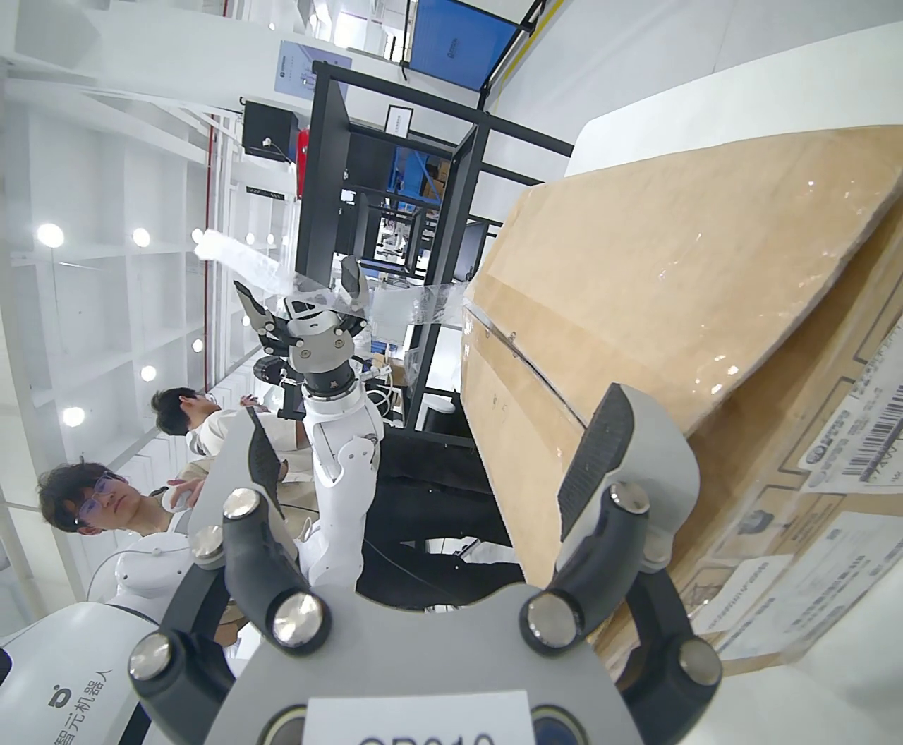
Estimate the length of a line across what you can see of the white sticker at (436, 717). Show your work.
True span ≈ 3.8 cm
Edges: (307, 717), (530, 717)
Span in the image = 530 − 307 = 223 px
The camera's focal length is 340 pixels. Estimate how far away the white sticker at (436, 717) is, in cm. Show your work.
Distance from the camera = focal length × true span ÷ span in the image = 340 × 3.8 ÷ 223 = 5.8 cm
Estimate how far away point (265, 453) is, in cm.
9.9
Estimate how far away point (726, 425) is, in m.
0.112
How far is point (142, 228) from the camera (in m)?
3.870
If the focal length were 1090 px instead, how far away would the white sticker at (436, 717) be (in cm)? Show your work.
Distance from the camera = focal length × true span ÷ span in the image = 1090 × 3.8 ÷ 223 = 18.6 cm
